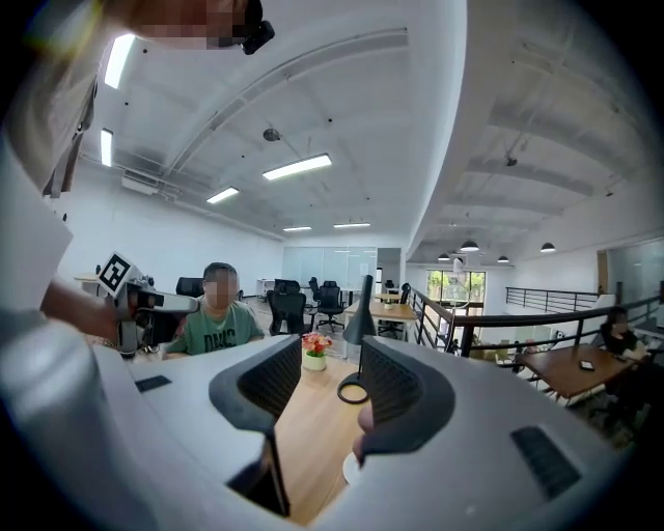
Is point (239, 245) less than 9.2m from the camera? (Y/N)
Y.
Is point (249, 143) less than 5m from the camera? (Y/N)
Y.
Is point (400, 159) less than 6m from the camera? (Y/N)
Y.
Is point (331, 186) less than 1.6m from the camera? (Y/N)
N.
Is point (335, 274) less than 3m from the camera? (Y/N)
N.
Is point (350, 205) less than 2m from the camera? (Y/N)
N.
